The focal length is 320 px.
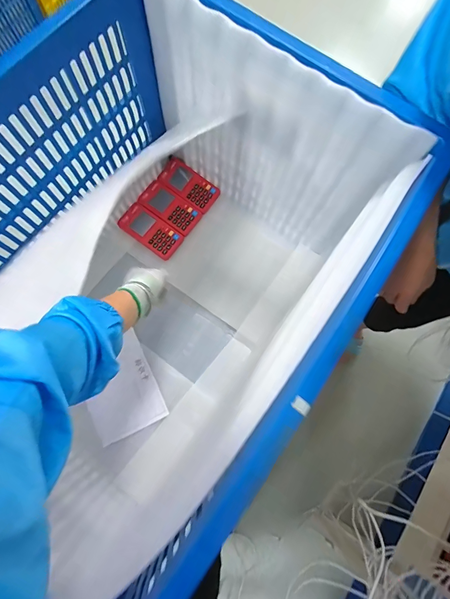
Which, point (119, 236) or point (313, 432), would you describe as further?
point (313, 432)

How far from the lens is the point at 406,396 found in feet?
3.36

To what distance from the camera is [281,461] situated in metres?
1.12

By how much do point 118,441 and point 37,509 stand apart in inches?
17.24

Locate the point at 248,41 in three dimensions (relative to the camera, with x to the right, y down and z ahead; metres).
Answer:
(0.029, -0.319, 0.400)

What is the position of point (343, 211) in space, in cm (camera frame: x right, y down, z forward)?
(20.3, -15.1, 55.5)

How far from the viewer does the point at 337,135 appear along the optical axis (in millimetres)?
432

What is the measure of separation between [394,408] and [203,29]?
1092 mm

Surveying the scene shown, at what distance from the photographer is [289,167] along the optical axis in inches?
21.52

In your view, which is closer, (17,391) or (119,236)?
(17,391)

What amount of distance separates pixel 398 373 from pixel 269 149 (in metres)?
0.83

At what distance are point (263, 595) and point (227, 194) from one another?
3.836 ft

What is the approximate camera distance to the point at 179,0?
0.41 m

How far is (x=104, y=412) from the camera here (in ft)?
2.11

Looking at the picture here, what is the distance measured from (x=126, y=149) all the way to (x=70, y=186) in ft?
0.44

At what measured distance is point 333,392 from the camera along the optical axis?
1.15m

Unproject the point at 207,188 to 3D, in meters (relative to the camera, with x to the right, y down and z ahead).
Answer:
(-0.040, -0.255, 0.741)

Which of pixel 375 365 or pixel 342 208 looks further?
pixel 375 365

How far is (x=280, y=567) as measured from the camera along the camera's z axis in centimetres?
100.9

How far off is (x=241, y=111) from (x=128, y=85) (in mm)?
196

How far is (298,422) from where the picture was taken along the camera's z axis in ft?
0.95

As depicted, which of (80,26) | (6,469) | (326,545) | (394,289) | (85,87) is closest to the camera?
(6,469)

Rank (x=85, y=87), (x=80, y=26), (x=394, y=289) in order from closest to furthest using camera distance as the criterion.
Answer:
(x=80, y=26) → (x=85, y=87) → (x=394, y=289)
